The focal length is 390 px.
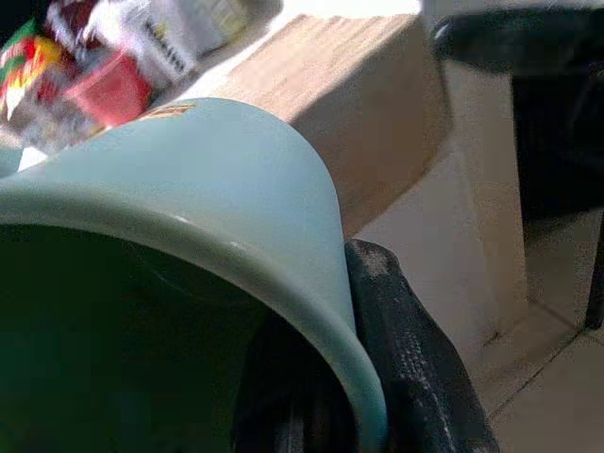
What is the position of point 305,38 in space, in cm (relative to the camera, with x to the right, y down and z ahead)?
(0.0, -23.2, 46.6)

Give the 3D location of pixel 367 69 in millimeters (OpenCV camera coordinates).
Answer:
(59, -149, 359)

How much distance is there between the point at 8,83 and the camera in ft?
1.981

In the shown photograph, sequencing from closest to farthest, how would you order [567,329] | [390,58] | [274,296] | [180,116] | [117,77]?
[274,296], [180,116], [390,58], [117,77], [567,329]

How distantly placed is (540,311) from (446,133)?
631 mm

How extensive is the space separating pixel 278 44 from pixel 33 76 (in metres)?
0.387

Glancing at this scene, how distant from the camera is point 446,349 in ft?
0.173

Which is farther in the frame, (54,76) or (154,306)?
(54,76)

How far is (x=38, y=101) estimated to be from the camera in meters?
0.585

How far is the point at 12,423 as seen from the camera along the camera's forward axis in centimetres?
7.3

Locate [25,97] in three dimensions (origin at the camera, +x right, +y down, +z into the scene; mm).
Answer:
(-429, -198, 578)

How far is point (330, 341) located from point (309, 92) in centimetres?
34.4

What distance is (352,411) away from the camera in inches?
1.99

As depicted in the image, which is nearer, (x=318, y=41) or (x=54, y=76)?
(x=318, y=41)

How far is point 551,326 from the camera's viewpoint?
33.33 inches

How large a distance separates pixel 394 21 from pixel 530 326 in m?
0.779

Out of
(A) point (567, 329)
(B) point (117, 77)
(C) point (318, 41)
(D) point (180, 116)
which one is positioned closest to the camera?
(D) point (180, 116)

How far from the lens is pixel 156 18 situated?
51.6 centimetres

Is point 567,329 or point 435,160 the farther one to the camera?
point 567,329

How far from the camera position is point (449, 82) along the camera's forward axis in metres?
0.425

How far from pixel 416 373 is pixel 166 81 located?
2.053 feet

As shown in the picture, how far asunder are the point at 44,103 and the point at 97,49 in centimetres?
11.9

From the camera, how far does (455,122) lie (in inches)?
18.19
